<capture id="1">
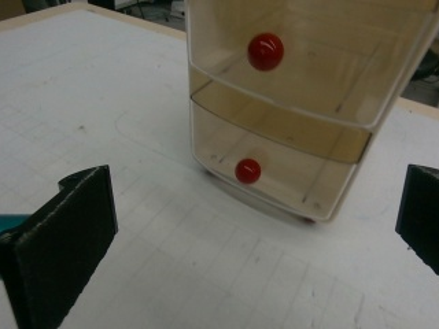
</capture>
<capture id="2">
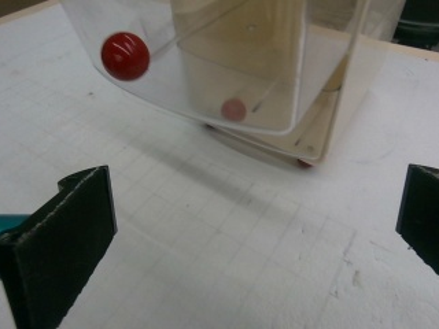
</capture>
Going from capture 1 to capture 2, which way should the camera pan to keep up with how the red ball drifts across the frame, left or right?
left
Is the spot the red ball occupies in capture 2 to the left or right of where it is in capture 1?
left
